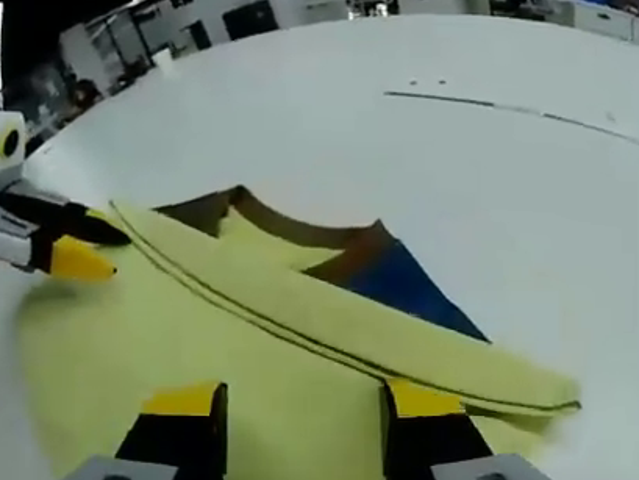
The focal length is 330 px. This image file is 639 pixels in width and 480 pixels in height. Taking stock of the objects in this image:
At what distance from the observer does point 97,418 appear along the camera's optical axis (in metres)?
0.14

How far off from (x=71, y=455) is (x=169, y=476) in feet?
0.45

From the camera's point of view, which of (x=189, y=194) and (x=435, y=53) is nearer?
(x=189, y=194)

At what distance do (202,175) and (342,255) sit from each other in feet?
0.64

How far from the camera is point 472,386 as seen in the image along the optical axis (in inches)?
4.19

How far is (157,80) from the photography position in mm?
983

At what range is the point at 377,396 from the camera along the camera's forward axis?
4.71 inches

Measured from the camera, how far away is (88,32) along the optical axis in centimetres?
460.5

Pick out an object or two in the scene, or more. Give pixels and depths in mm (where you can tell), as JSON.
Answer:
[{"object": "wide white table", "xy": [591, 225]}, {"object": "blue panel", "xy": [413, 288], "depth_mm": 152}, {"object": "yellow garment", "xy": [122, 351], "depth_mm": 167}]

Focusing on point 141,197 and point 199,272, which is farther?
point 141,197

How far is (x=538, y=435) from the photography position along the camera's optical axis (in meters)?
0.09

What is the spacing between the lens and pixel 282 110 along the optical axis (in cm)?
37.8

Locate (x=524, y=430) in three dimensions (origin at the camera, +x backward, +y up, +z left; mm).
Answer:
(-93, -72, -79)

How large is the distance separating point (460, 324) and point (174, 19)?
757.7cm

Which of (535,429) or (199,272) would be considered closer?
(535,429)

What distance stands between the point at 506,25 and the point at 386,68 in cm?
40.4

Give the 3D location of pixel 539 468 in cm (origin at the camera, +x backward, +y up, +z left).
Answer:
(-8.3, -8.7, -8.6)

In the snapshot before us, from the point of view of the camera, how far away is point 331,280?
6.58 inches
